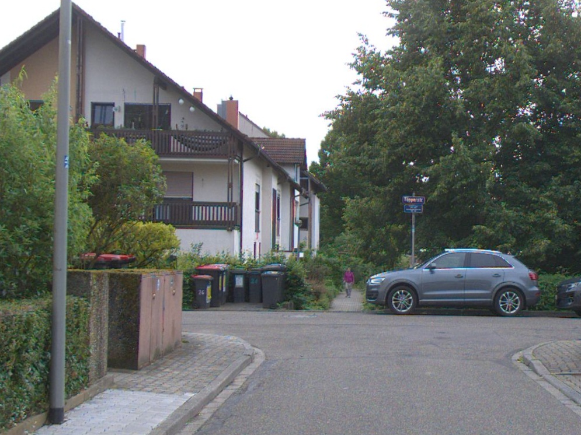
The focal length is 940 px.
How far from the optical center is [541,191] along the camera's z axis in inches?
1084

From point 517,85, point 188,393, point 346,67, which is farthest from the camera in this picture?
point 346,67

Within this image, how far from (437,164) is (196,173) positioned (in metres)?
16.7

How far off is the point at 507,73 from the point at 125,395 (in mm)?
18330

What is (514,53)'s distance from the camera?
25.3 meters

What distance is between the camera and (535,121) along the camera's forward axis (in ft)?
90.8

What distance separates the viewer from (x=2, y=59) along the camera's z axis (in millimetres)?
40201

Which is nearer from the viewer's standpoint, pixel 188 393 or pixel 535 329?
pixel 188 393

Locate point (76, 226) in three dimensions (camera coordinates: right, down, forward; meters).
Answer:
(-1.94, 0.08, 8.89)

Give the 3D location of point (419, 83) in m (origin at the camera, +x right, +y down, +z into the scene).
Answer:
(3.64, -3.64, 26.57)

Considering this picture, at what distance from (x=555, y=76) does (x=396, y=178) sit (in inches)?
216

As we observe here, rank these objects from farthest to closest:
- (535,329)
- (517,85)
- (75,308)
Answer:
(517,85) > (535,329) > (75,308)

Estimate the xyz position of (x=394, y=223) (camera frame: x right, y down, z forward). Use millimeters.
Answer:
(3420, 159, 30945)

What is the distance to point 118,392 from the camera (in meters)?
9.73

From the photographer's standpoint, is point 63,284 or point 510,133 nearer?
point 63,284

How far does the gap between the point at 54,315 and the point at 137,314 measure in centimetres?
318

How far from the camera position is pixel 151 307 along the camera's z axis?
1161 cm

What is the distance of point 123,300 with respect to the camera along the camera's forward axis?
11.3 meters

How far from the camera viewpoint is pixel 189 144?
131 ft

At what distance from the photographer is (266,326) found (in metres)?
19.4

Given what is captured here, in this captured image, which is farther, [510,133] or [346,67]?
[346,67]

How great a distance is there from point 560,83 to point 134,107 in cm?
2046

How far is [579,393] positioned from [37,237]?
588 cm
